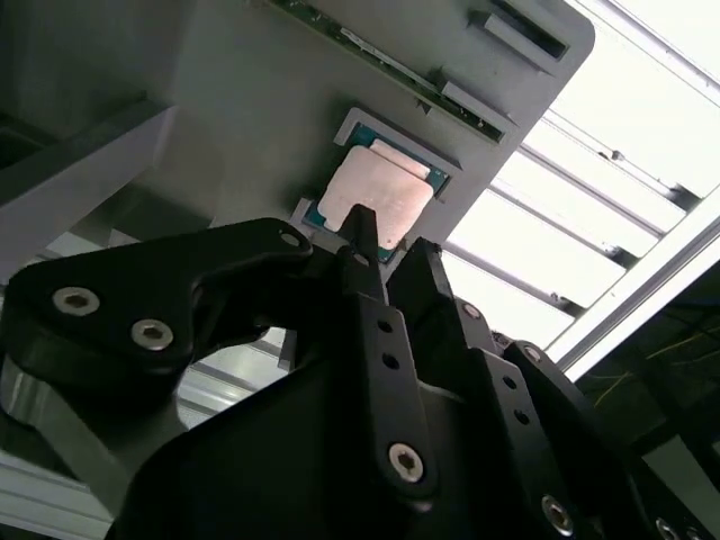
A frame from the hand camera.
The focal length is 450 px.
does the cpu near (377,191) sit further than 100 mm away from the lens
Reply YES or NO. YES
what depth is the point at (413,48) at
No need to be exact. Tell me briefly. From the viewpoint of this photo, the point at (413,48) is 18 cm away.
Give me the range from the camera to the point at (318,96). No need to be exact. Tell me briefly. From where the picture was taken, the point at (318,96) is about 19 cm away.
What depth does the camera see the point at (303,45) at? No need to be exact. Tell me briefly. The depth of the point at (303,45) is 18 cm.
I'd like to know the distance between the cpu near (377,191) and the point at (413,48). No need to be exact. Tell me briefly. Between the cpu near (377,191) and the point at (413,48), the distance is 6 cm.
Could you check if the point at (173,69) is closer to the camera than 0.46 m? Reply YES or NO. YES
